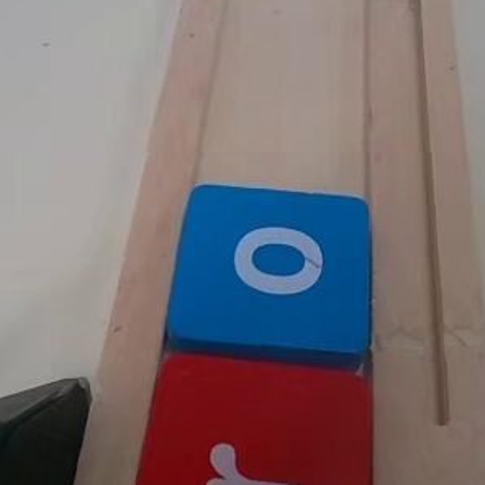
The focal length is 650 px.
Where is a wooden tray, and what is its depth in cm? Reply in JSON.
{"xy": [313, 72], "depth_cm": 13.1}
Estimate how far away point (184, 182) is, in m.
0.112
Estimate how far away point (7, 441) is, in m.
0.075
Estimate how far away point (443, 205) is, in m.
0.109
